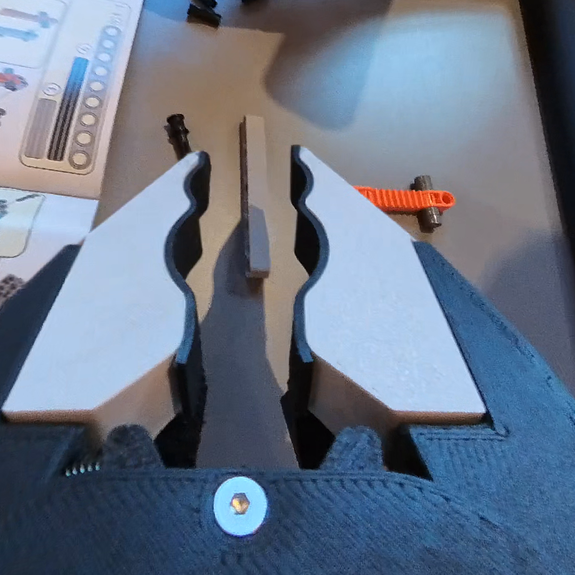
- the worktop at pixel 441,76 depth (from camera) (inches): 9
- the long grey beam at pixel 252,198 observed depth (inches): 7
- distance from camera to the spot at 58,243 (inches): 5
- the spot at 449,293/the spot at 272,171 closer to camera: spot at 449,293
